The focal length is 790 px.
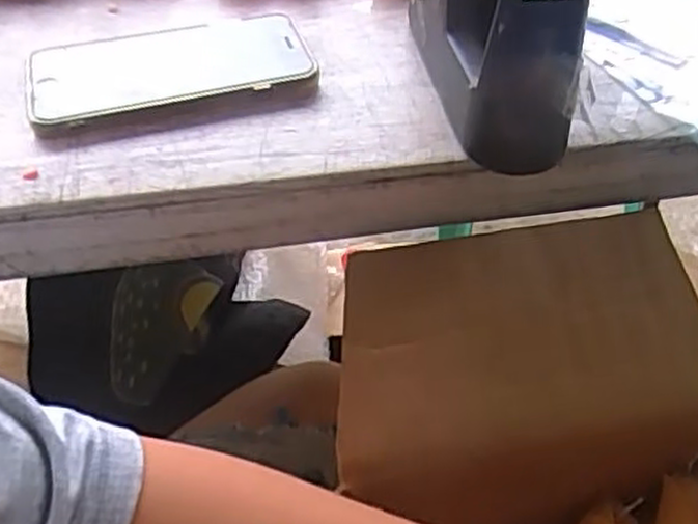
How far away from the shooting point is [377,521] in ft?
1.172

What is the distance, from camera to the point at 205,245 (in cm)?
42.9

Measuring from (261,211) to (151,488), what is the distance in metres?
0.151

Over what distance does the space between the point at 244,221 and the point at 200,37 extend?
13.2 cm

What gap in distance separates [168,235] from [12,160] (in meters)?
0.086

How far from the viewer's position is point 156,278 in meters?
0.688

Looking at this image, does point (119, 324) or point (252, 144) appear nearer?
point (252, 144)

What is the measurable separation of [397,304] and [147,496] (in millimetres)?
161

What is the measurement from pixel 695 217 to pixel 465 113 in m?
1.171

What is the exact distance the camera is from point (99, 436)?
1.091 ft

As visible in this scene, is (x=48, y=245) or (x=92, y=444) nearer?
(x=92, y=444)

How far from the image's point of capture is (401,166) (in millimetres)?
424

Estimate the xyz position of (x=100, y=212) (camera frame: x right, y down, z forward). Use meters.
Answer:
(-0.122, -0.026, 0.407)

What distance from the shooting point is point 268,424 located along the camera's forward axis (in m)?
0.505

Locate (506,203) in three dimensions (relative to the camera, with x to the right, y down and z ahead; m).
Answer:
(0.091, -0.034, 0.448)

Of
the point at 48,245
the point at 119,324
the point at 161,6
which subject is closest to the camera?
the point at 48,245

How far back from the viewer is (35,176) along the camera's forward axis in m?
0.413

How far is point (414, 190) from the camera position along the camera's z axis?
43.1 cm

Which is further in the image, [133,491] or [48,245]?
[48,245]

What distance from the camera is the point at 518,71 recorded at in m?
0.378

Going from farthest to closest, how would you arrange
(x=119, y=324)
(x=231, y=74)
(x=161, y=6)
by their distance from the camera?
(x=119, y=324) > (x=161, y=6) > (x=231, y=74)

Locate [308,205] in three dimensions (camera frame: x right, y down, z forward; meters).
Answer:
(-0.021, -0.031, 0.426)

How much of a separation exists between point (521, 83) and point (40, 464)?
0.866 feet
